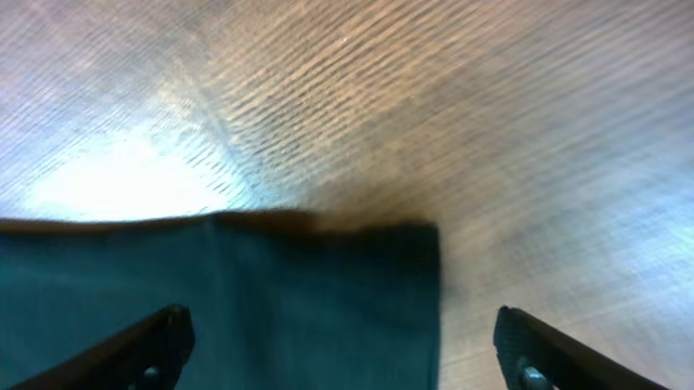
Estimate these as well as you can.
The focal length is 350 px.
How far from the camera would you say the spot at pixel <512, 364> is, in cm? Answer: 8.6 cm.
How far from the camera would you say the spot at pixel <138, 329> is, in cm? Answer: 7.4 cm.
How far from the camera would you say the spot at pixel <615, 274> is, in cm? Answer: 10.4 cm.
